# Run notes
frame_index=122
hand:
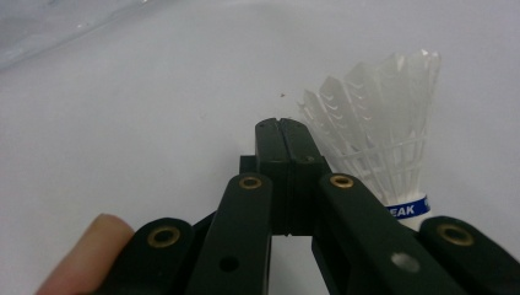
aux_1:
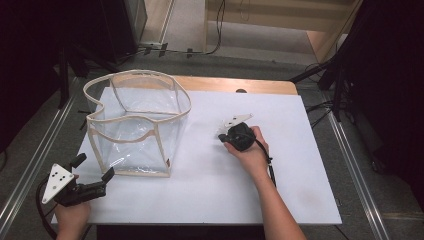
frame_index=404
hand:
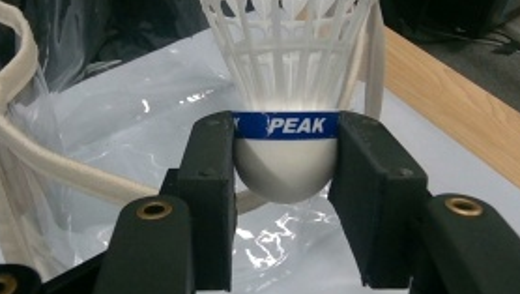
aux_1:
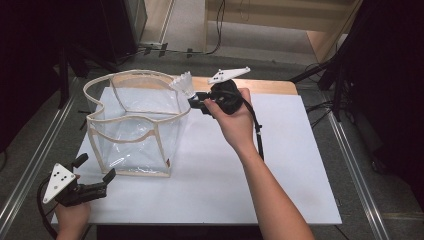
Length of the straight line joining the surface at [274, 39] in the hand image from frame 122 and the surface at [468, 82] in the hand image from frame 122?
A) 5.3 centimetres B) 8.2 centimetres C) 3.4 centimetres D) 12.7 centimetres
D) 12.7 centimetres

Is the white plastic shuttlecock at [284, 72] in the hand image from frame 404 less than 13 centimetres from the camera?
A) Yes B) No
A) Yes

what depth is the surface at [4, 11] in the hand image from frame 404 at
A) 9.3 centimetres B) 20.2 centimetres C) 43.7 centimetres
B) 20.2 centimetres

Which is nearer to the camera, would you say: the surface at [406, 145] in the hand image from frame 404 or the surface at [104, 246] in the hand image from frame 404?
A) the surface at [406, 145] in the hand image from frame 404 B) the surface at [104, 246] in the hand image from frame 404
B) the surface at [104, 246] in the hand image from frame 404

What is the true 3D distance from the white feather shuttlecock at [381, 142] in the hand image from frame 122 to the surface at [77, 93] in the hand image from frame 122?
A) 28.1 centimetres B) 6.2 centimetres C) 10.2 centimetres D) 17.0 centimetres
D) 17.0 centimetres

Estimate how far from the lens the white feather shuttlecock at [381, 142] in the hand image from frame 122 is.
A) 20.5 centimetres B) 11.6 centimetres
B) 11.6 centimetres

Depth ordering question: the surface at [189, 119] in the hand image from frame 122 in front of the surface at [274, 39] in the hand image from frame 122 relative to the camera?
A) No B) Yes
B) Yes

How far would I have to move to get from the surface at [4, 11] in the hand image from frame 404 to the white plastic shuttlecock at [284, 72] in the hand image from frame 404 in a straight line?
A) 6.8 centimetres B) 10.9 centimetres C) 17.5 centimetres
C) 17.5 centimetres

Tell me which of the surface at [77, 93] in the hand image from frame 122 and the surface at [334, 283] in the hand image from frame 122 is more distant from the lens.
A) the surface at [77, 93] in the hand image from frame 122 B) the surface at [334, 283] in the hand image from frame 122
A) the surface at [77, 93] in the hand image from frame 122

